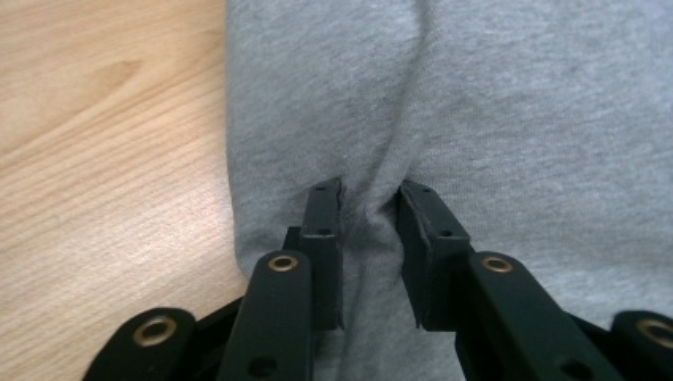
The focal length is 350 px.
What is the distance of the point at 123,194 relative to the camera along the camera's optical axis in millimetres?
111

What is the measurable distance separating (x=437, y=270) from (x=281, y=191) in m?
0.049

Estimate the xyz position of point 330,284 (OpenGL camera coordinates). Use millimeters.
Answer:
(-1, -20, -74)

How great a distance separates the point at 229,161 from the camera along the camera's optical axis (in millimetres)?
105

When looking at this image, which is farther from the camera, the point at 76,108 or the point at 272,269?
the point at 76,108

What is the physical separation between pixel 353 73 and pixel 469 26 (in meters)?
0.043

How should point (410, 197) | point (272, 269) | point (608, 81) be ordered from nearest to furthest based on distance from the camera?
point (272, 269)
point (410, 197)
point (608, 81)

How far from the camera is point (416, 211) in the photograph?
8.3 cm

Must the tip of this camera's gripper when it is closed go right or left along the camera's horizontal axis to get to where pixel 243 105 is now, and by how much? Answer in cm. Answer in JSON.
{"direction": "left", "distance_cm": 3.8}

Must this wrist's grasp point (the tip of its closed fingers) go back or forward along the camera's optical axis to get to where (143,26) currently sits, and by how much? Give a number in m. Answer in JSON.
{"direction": "forward", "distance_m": 0.022}

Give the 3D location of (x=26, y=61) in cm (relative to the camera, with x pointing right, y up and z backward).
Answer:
(-11.3, 4.7, -12.5)

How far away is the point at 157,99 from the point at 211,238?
0.057 metres

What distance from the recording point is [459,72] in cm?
10.6

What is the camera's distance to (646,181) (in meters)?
0.104

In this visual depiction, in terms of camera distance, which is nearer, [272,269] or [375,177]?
[272,269]

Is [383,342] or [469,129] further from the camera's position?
[469,129]

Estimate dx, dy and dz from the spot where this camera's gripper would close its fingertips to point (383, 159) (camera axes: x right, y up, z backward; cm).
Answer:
(0.4, 1.7, 1.2)

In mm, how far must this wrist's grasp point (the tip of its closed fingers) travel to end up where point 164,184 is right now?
67

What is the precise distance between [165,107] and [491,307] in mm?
120

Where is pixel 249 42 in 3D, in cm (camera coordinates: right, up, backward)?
(-2.8, 4.9, -11.2)

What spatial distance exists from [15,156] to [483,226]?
149 millimetres

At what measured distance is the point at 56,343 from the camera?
95 millimetres

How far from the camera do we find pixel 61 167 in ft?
0.368

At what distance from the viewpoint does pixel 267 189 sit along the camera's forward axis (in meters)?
0.099

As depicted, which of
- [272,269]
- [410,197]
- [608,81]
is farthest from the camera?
[608,81]

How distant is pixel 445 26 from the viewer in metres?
0.112

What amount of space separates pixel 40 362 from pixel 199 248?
4.9 centimetres
